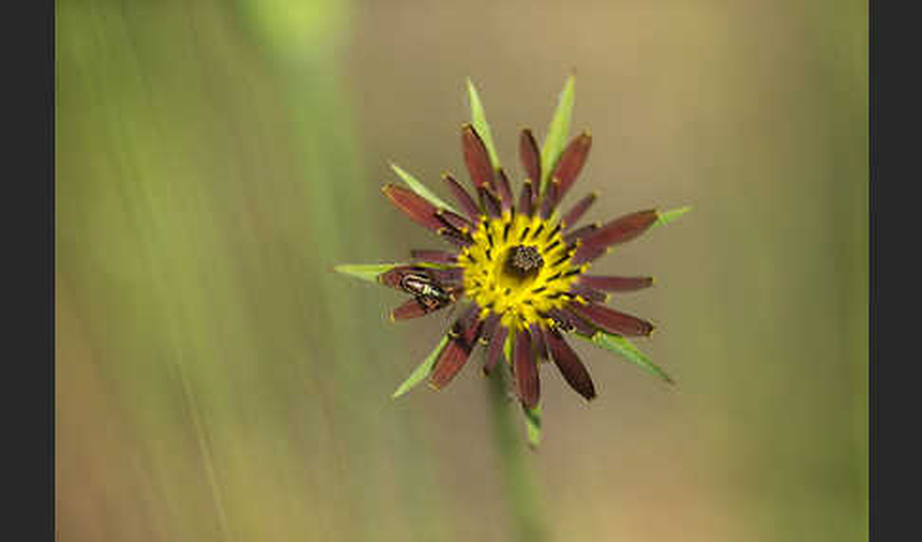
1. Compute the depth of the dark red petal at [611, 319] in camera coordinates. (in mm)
162
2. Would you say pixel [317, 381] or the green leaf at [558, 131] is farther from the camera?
pixel [317, 381]
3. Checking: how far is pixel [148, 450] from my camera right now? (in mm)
211
